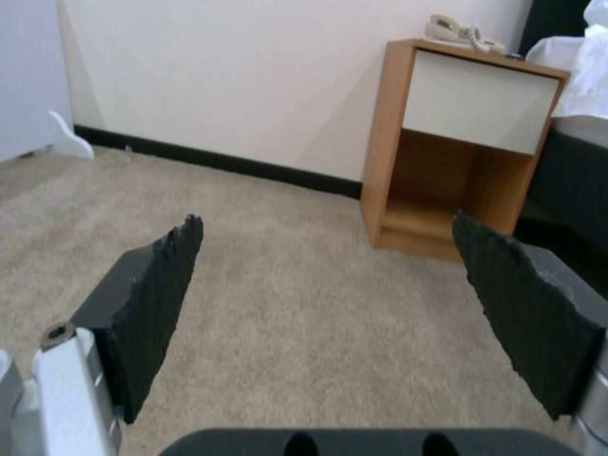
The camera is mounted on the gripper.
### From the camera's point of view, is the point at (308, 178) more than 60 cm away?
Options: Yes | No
Yes

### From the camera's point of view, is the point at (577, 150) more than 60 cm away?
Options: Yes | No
Yes

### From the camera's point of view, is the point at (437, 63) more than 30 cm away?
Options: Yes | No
Yes

